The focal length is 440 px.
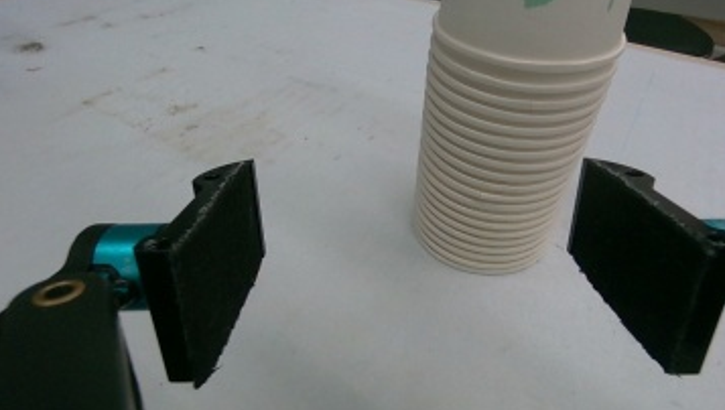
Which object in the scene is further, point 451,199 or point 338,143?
point 338,143

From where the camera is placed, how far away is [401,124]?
31.5 cm

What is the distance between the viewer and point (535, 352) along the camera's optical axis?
18.0cm

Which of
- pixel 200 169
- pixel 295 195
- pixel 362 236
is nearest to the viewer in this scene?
pixel 362 236

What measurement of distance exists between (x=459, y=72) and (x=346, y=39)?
30.3 cm

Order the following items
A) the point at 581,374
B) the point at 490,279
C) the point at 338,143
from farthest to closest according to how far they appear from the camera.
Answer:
the point at 338,143
the point at 490,279
the point at 581,374

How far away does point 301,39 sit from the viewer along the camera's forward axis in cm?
43.5

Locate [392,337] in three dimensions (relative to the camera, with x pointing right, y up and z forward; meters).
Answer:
(0.013, -0.057, 0.187)

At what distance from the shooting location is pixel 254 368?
17.9cm

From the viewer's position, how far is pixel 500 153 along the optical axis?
0.542 feet

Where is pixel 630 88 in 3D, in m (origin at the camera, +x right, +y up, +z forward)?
(0.221, 0.096, 0.354)

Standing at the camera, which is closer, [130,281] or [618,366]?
[130,281]

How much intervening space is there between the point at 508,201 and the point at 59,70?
0.399 meters

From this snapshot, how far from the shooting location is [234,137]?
306 mm

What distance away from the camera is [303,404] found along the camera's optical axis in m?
0.167

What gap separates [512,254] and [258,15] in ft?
1.362

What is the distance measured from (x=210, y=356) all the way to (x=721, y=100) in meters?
0.420

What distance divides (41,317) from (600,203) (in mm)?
107

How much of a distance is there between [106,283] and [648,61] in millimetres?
462

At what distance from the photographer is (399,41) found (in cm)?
43.1

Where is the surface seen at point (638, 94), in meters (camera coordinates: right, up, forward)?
(0.223, 0.090, 0.346)

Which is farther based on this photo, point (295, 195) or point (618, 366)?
point (295, 195)

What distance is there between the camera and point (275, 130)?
0.311 metres
